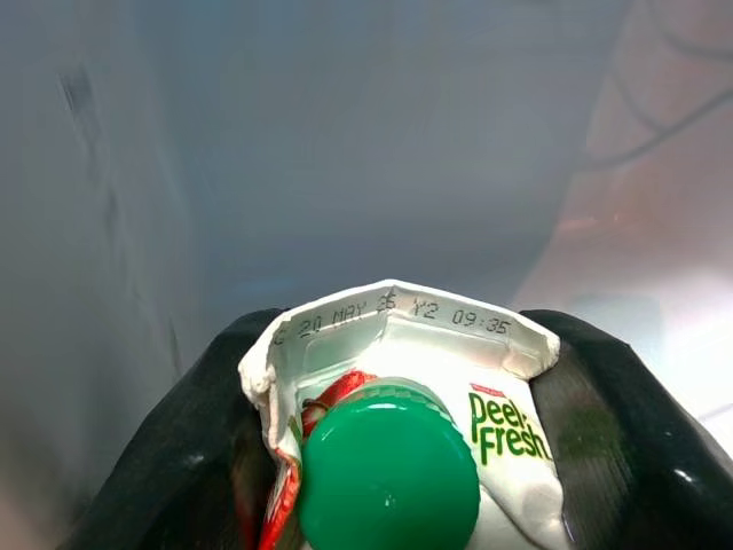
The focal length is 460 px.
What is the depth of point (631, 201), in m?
0.353
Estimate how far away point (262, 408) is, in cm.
6.4
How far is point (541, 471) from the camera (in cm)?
7.2
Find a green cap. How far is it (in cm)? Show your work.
Position in the image: (389, 472)
Endpoints: (302, 466), (475, 466)
Span in pixels = 475 - 302 = 173 px
True span ~ 2.4 cm
Distance from the camera = focal length * true span / span in pixels = 460 * 2.4 / 173 = 6.4 cm
